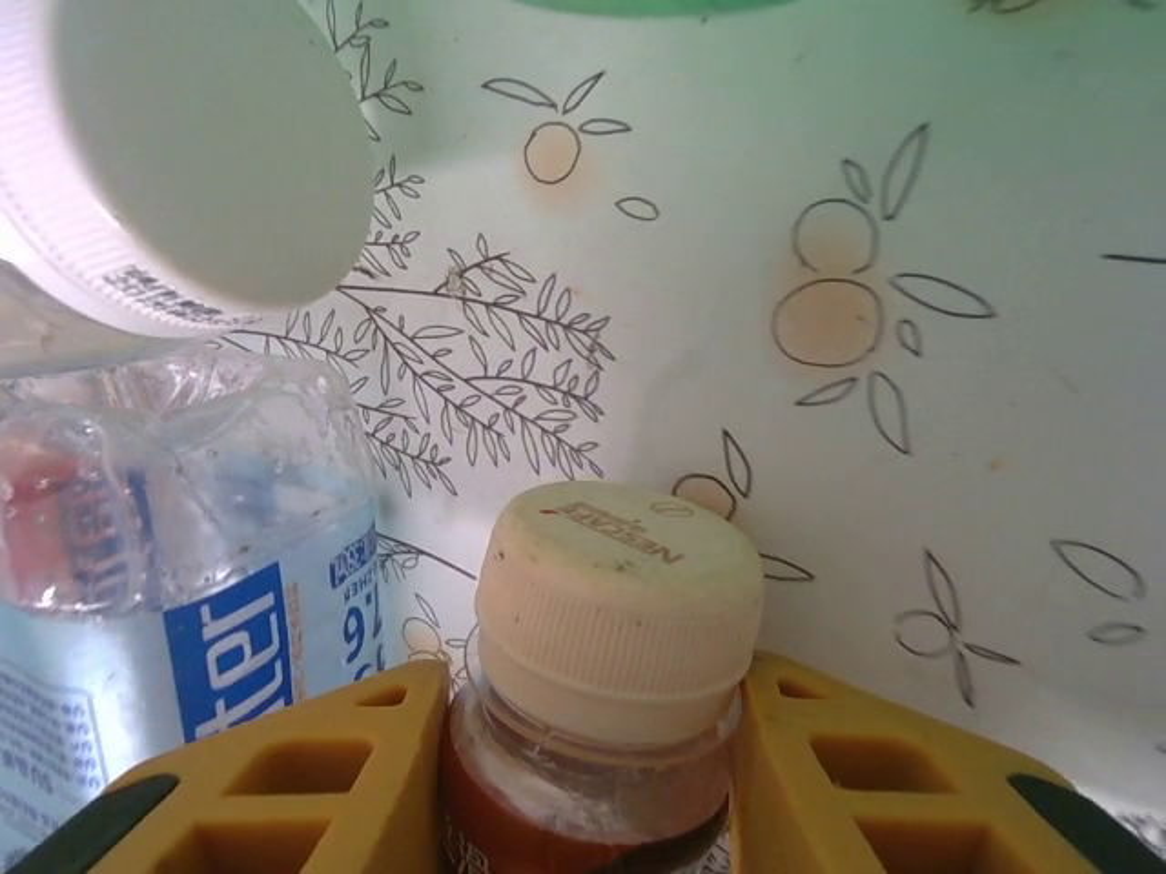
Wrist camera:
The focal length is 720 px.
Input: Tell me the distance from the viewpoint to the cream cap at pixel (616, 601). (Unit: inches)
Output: Its depth is about 2.8in.
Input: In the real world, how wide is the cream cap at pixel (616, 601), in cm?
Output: I'd say 3.1cm.
